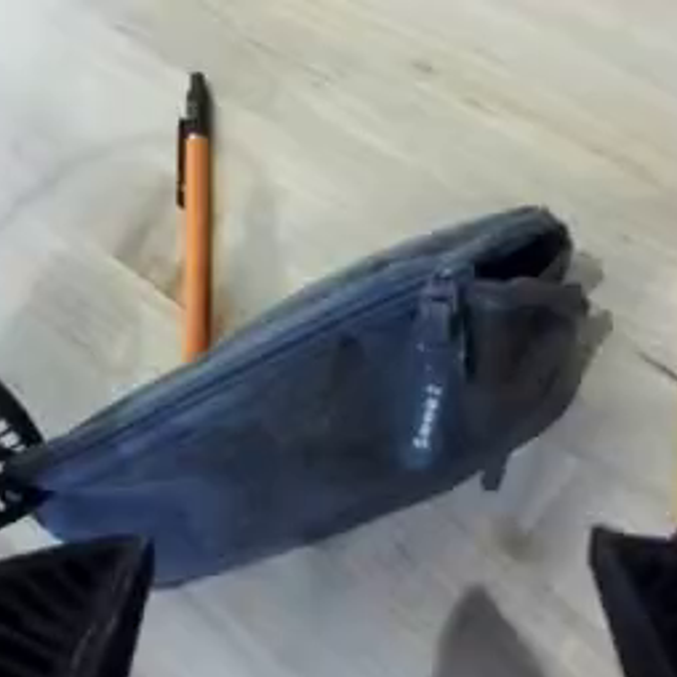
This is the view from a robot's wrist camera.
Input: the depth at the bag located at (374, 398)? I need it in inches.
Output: 13
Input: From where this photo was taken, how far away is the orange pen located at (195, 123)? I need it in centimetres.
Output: 45
